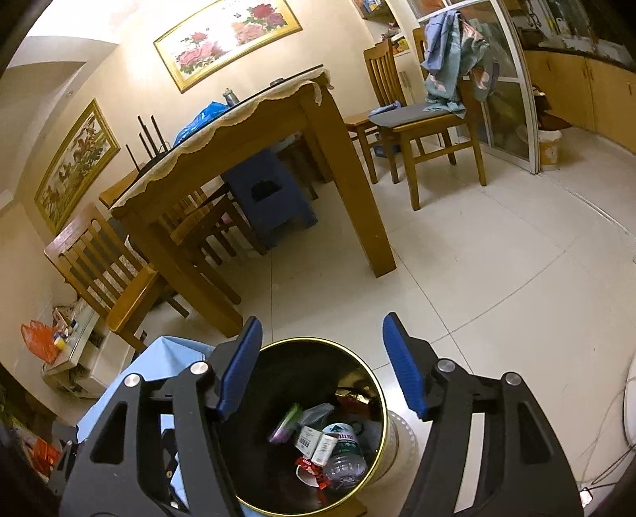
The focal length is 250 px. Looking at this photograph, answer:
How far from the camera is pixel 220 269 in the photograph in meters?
1.627

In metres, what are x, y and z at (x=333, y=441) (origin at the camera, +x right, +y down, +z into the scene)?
(0.017, 0.277, 0.288)

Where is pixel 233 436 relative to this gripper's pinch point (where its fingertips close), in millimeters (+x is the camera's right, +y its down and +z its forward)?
(-137, 241, 152)

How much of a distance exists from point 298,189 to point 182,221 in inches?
32.33

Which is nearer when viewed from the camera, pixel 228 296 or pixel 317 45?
pixel 228 296

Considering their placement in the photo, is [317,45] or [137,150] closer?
[317,45]

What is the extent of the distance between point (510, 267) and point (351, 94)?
1998 millimetres

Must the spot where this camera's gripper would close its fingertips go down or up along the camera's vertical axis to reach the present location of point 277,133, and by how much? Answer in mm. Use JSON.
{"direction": "up", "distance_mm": 382}

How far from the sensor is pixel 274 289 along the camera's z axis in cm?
120.4

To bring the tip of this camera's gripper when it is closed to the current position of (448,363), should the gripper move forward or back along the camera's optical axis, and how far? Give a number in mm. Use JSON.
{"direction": "back", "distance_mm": 56}

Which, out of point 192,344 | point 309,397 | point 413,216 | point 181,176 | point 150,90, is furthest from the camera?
point 150,90

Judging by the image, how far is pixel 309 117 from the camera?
0.602 metres

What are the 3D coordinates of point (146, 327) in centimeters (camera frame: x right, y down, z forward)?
(-137.9, 56.6, 149.6)

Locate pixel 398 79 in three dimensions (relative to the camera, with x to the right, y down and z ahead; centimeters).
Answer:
(51.0, -117.8, 126.0)

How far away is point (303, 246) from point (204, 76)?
1823mm

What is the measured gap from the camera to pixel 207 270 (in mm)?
1075

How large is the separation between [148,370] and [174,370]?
80 mm

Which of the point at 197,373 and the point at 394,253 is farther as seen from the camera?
the point at 394,253

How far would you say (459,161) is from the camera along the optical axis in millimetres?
1379

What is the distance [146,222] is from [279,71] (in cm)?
182.3

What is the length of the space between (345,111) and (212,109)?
133.1cm

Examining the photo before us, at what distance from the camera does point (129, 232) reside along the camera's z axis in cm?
69.0

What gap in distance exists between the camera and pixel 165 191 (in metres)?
0.647

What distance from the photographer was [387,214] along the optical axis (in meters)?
1.283

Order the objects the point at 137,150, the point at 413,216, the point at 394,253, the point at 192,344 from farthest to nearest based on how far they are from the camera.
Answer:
1. the point at 137,150
2. the point at 413,216
3. the point at 394,253
4. the point at 192,344

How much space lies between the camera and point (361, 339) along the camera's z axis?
0.791 m

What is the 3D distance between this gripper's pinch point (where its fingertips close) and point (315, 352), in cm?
22.4
